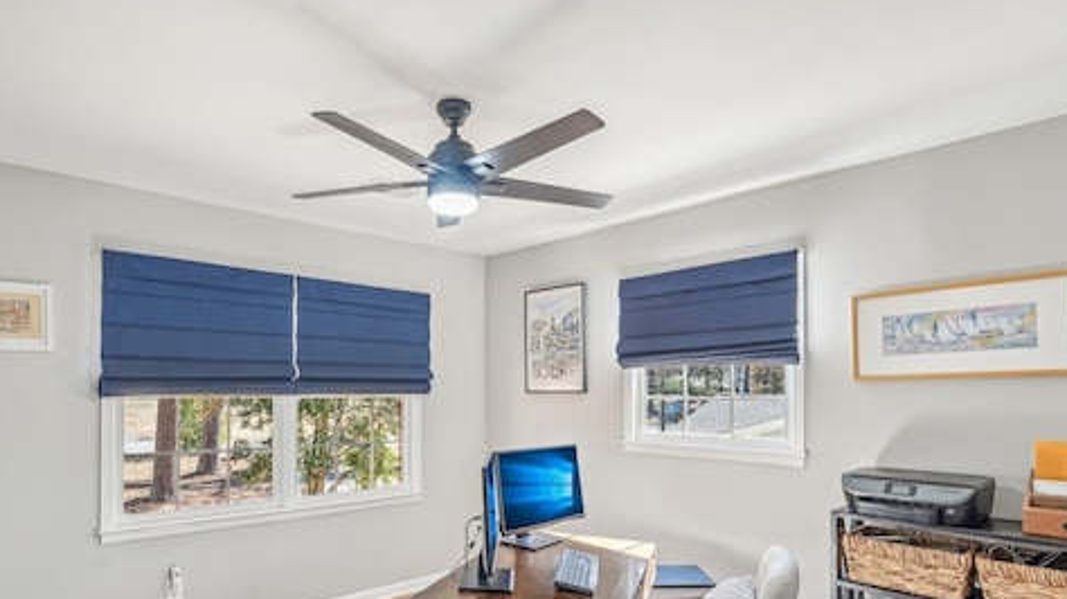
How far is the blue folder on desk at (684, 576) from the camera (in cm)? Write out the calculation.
Edge pixels: (653, 582), (715, 582)
Real size ≈ 30.6 cm
Size in the image = 715 - 653 = 62 px
Focal length ≈ 630 px
Distance from the camera = focal length * real size / size in the image = 630 * 30.6 / 62 = 310.9 cm
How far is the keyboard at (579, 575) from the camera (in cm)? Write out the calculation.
Edge pixels: (576, 548), (576, 594)
Real size ≈ 15.9 cm
Size in the image = 594 - 548 = 46 px
Distance from the camera = focal length * real size / size in the image = 630 * 15.9 / 46 = 217.8 cm
